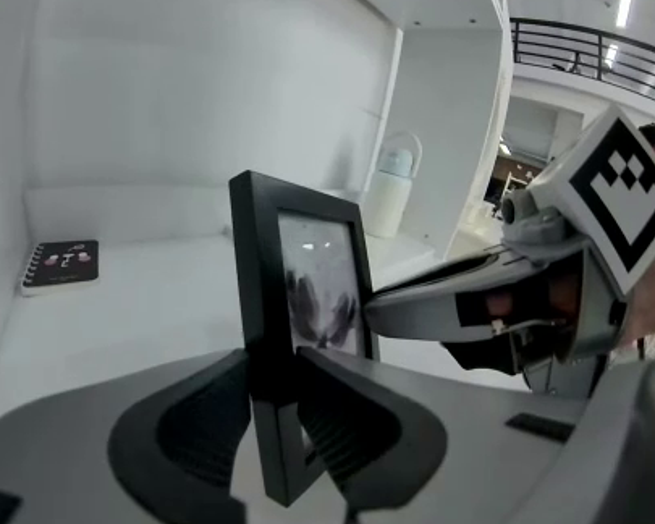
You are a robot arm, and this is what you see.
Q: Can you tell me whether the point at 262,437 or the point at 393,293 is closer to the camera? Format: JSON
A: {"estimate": "point at 262,437"}
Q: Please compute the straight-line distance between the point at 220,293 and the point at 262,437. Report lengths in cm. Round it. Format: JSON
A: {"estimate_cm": 17}
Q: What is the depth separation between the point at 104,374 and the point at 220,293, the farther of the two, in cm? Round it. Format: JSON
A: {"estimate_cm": 12}
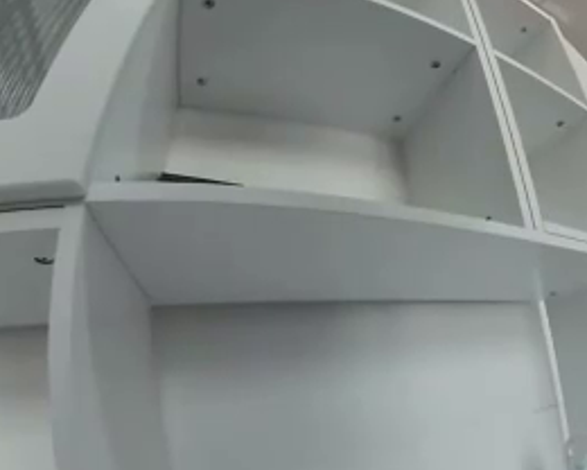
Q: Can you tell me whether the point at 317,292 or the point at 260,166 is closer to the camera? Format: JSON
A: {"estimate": "point at 317,292"}
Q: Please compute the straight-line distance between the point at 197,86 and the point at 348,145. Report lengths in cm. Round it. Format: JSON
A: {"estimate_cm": 26}
